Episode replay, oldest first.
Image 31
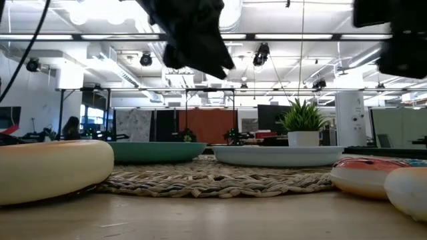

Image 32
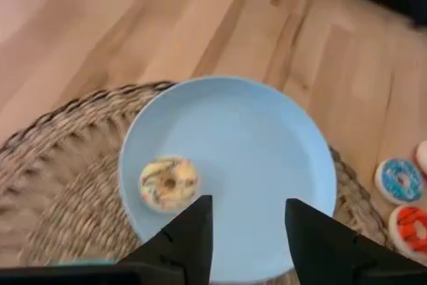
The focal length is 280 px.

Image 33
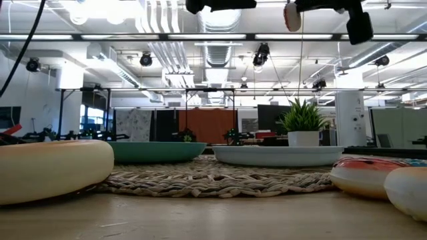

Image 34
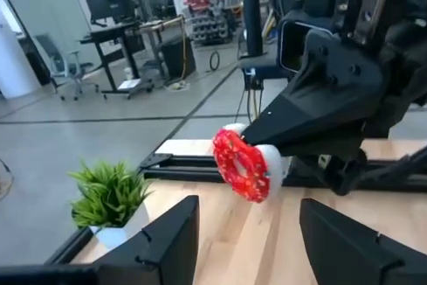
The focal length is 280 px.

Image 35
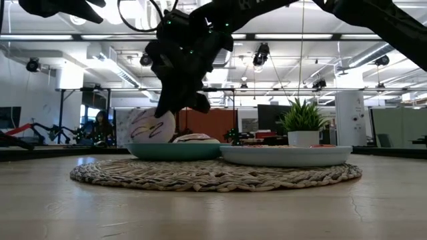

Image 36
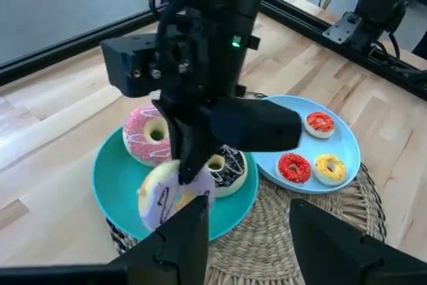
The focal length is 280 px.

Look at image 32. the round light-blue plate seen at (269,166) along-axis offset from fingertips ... 15.7 cm.
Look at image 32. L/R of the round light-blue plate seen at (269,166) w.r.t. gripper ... Right.
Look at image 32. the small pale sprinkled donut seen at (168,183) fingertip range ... 13.2 cm.
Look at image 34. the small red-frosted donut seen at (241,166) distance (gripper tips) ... 5.1 cm.
